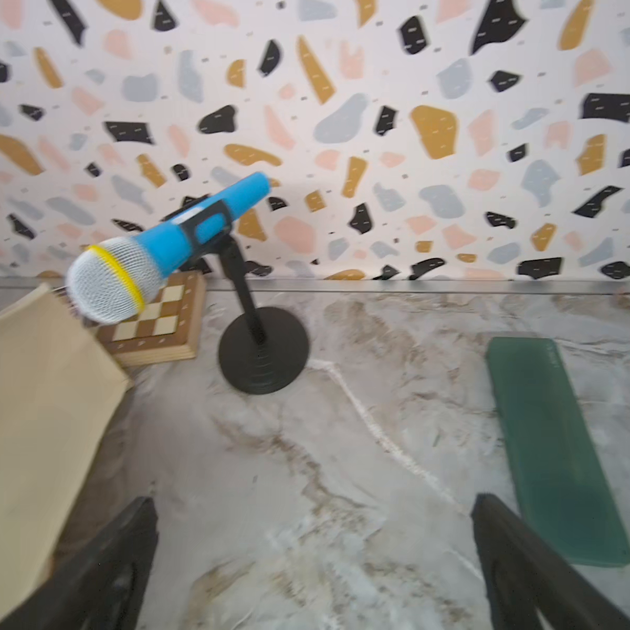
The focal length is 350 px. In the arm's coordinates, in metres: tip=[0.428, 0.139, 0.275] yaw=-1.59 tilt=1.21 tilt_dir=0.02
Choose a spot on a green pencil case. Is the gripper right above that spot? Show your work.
Green pencil case: pixel (554, 447)
Spot straight below the gripper: (348, 612)
Offset right in the image ≈ 0.192 m
Offset up in the image ≈ 0.107 m
Image right, in the arm's axes = (cos(yaw), sin(yaw)) = (cos(-1.59), sin(-1.59)) = (-0.019, -1.000)
Image up, in the arm's axes = (-sin(yaw), cos(yaw)) = (1.000, -0.019)
Move = offset right * image right + offset up * image up = 0.192 * (-0.019, -1.000) + 0.107 * (1.000, -0.019) = (0.103, -0.194) m
Goal = tip + move = (0.428, 0.139) + (0.103, -0.194) = (0.531, -0.055) m
Length of the move = sqrt(0.103^2 + (-0.194)^2) = 0.220 m
Lined up (within 0.02 m)? 0.220 >= 0.02, so no
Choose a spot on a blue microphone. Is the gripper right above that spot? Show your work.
Blue microphone: pixel (145, 256)
Spot straight below the gripper: (348, 612)
Offset right in the image ≈ -0.122 m
Offset up in the image ≈ 0.163 m
Image right, in the arm's axes = (cos(yaw), sin(yaw)) = (cos(-1.59), sin(-1.59)) = (-0.019, -1.000)
Image up, in the arm's axes = (-sin(yaw), cos(yaw)) = (1.000, -0.019)
Move = offset right * image right + offset up * image up = -0.122 * (-0.019, -1.000) + 0.163 * (1.000, -0.019) = (0.165, 0.119) m
Goal = tip + move = (0.428, 0.139) + (0.165, 0.119) = (0.593, 0.258) m
Length of the move = sqrt(0.165^2 + 0.119^2) = 0.203 m
Lined up (within 0.02 m)? 0.203 >= 0.02, so no
